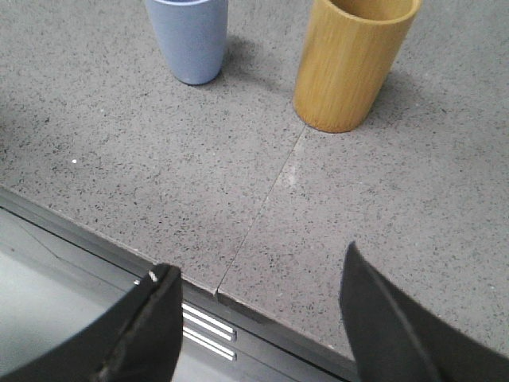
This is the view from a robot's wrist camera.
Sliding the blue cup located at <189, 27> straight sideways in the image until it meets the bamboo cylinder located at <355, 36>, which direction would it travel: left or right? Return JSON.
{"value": "right"}
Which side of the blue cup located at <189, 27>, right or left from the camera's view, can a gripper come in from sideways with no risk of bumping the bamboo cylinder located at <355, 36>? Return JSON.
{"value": "left"}
